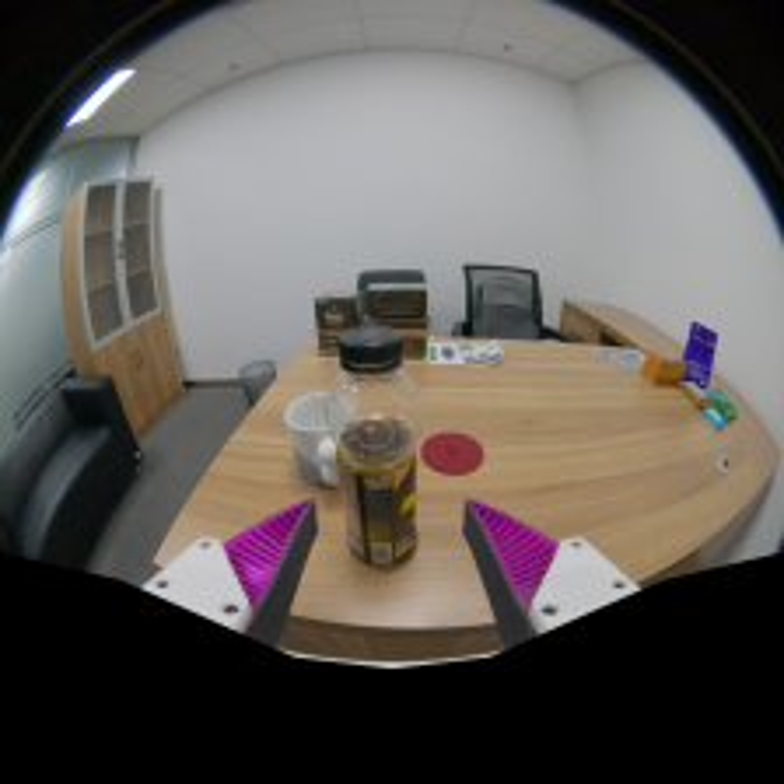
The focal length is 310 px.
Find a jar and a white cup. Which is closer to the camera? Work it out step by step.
Jar: pixel (372, 411), depth ≈ 19.3 cm
White cup: pixel (306, 418), depth ≈ 39.7 cm
Comparison: 19.3 < 39.7
Closer to the camera: jar
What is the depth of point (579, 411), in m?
0.505
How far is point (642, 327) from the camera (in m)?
1.097
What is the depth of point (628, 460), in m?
0.371
